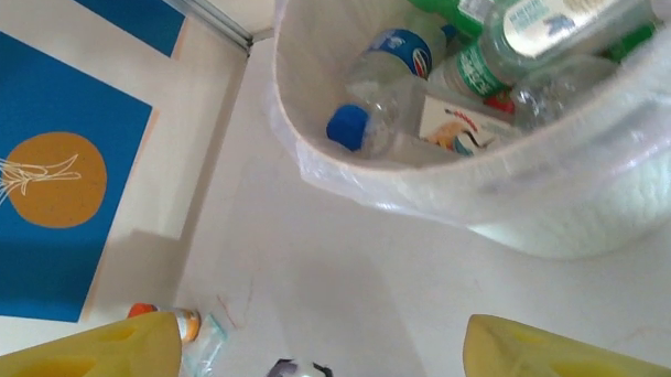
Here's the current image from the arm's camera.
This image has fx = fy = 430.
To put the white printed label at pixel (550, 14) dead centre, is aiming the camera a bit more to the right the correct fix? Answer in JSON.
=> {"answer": "yes"}
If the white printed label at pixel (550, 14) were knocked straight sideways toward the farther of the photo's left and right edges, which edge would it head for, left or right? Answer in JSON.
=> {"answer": "left"}
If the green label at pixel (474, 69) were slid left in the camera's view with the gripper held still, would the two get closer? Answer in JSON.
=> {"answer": "yes"}
